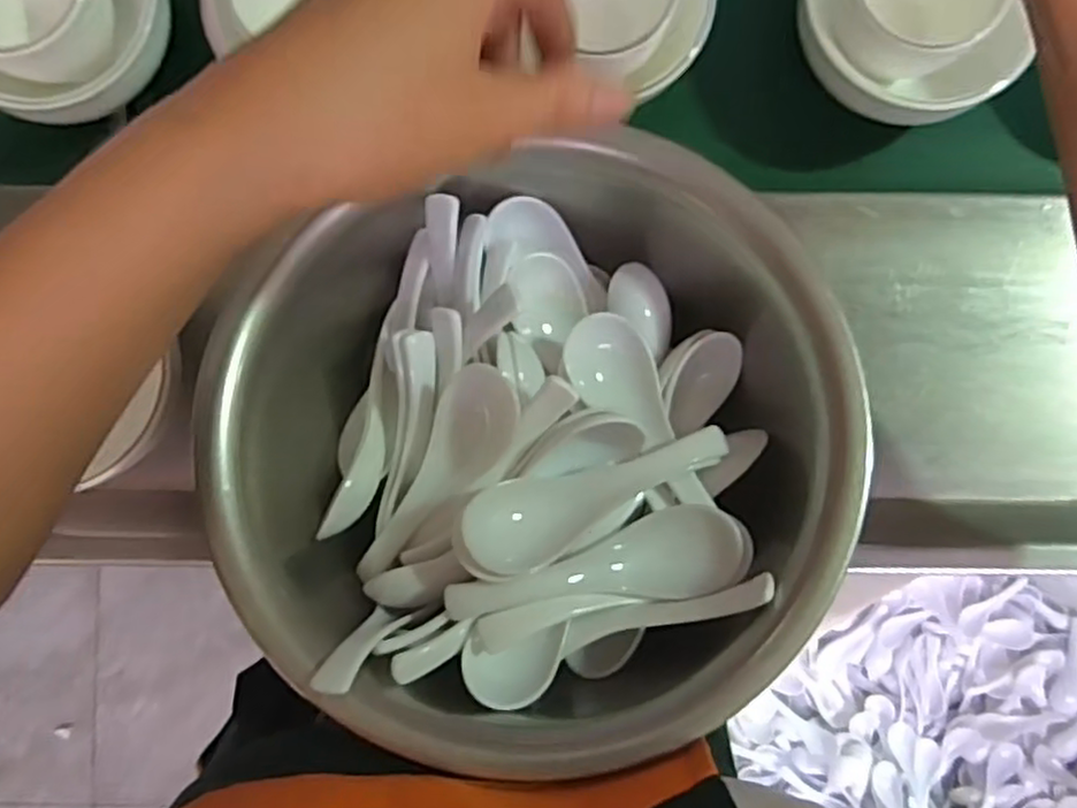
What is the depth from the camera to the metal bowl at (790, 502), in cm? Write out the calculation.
Opposite edges: (195, 456), (872, 456)
Physical size parallel to the image plane ≈ 28.1 cm
Size in pixels = 872 - 195 = 677 px
Focal length ≈ 760 px
Depth = focal length · physical size / size in pixels = 760 · 28.1 / 677 = 31.5 cm
